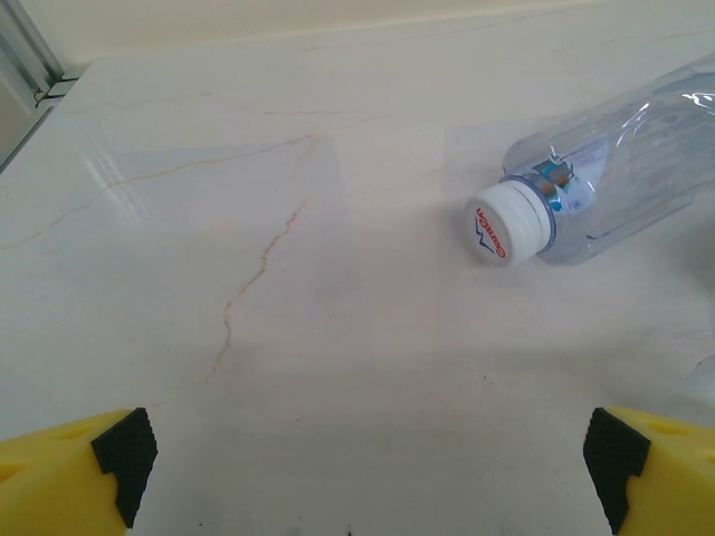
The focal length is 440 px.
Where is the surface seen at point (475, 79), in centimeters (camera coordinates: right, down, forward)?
(8.0, -12.8, 29.8)

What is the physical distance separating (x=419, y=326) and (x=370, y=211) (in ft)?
0.238

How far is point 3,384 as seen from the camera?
0.605 ft

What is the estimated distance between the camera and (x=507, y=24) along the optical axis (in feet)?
1.138

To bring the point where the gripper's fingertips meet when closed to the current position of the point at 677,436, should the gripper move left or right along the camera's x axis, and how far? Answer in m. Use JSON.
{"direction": "right", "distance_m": 0.053}

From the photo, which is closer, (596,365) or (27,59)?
(596,365)

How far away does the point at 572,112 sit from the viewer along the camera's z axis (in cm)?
26.1

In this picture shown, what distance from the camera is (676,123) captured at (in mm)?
173

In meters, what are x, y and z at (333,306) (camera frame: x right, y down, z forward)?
(-0.011, 0.017, 0.191)

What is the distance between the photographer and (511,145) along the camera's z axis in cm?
24.7

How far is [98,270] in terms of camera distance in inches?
8.70

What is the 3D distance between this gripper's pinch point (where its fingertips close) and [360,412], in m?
0.069

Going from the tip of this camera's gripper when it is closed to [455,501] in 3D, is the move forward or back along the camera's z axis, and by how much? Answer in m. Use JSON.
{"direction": "forward", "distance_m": 0.045}

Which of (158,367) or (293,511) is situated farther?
(158,367)

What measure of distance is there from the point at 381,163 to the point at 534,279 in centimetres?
10.9

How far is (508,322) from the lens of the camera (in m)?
0.176

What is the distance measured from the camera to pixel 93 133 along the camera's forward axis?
0.309 m

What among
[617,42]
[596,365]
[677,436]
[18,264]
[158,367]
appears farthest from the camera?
[617,42]

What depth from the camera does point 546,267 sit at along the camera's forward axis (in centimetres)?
19.1

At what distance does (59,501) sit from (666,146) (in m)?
0.216

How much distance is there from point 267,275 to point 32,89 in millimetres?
371

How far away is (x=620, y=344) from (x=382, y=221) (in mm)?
116

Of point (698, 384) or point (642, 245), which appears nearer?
point (698, 384)

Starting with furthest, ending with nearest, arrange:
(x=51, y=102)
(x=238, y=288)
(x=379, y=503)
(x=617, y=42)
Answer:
1. (x=51, y=102)
2. (x=617, y=42)
3. (x=238, y=288)
4. (x=379, y=503)

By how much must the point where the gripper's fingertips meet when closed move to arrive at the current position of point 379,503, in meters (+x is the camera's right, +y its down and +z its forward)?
(0.005, 0.041, 0.047)

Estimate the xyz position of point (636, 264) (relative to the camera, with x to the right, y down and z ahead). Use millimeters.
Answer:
(119, -1, 187)

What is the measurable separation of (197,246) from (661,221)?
0.734 feet
